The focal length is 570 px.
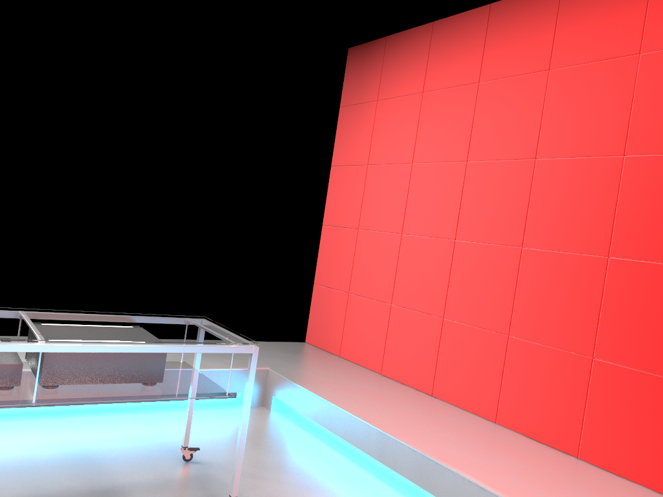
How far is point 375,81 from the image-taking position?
4.47 meters

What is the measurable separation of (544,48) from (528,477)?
228 cm

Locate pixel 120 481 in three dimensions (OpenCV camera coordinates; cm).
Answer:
(-89, 98, 242)

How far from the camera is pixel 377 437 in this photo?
9.26 ft

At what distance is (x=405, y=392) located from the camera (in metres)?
3.63

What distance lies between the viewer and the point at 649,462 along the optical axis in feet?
8.37

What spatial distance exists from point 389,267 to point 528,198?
3.91 feet

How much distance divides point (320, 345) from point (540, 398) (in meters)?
2.03

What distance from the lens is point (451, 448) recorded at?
270 cm

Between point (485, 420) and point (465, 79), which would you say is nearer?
point (485, 420)

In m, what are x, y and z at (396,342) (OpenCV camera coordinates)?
(0.45, 0.65, 3.95)

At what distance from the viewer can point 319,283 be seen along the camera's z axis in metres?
4.77

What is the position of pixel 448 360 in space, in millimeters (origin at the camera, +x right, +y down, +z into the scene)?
(723, 695, 3554)

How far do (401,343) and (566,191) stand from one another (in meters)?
1.50

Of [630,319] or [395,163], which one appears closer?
[630,319]

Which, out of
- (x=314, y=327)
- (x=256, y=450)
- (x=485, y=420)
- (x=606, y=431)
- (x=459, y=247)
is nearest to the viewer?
(x=606, y=431)

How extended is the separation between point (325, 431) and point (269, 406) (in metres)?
0.45

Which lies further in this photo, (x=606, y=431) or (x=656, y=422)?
(x=606, y=431)

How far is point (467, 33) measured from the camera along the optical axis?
3729 millimetres

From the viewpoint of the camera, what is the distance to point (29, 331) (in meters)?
1.89

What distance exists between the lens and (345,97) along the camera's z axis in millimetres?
4770

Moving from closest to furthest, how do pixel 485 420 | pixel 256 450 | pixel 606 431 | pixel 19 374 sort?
pixel 19 374 < pixel 606 431 < pixel 256 450 < pixel 485 420

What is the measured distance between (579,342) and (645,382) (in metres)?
0.36
